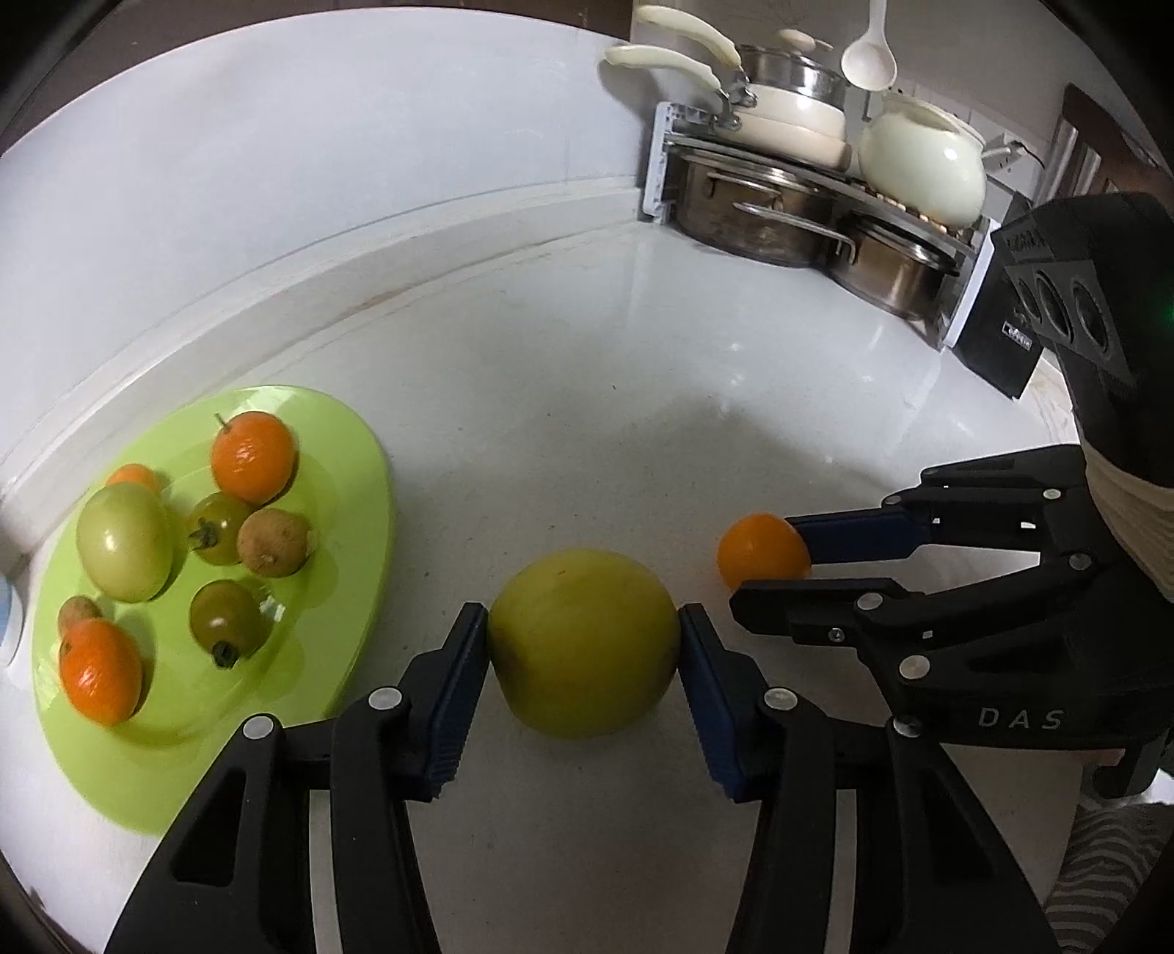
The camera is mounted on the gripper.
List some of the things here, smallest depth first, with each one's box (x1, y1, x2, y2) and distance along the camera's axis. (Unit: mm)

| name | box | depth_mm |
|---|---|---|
| stainless steel pot | [676, 149, 855, 267] | 356 |
| stainless steel pot | [828, 216, 955, 321] | 372 |

